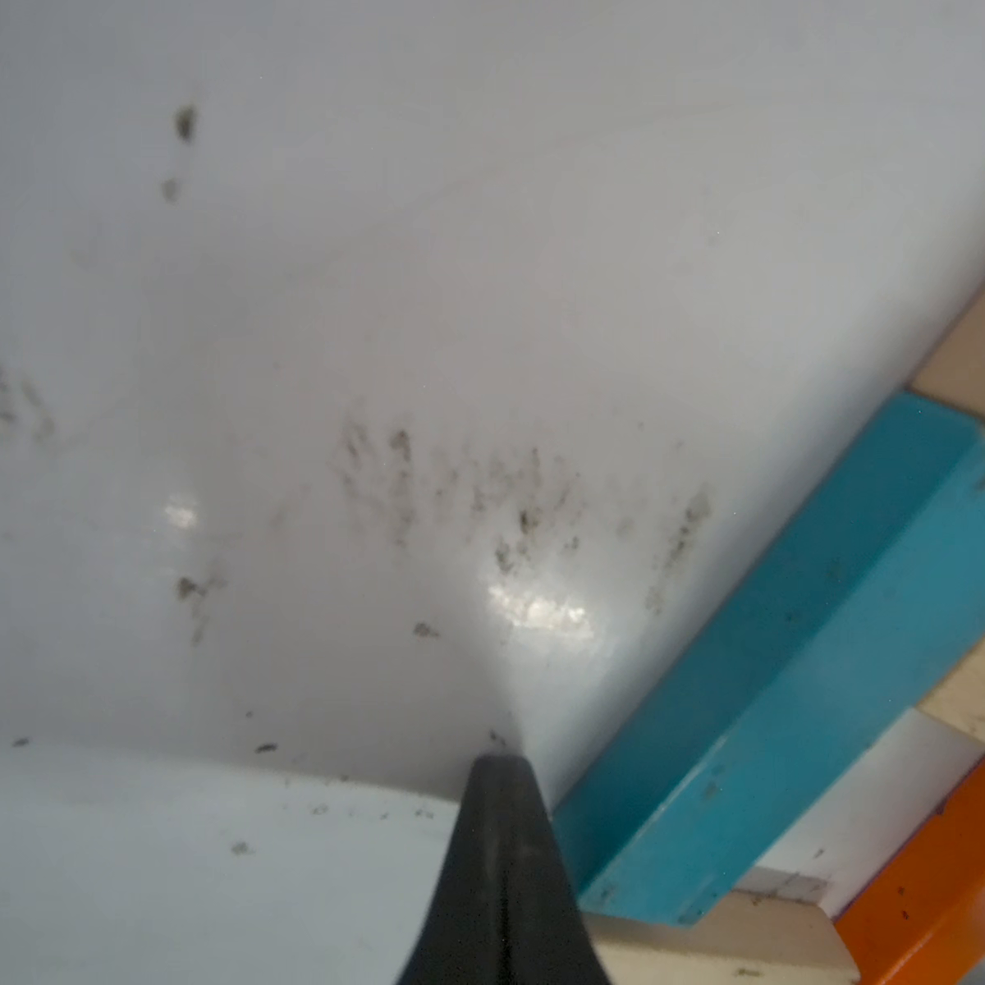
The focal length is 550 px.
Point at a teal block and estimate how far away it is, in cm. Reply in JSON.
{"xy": [932, 528], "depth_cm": 7.0}
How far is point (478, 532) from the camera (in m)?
0.07
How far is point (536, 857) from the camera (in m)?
0.07
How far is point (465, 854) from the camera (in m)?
0.07
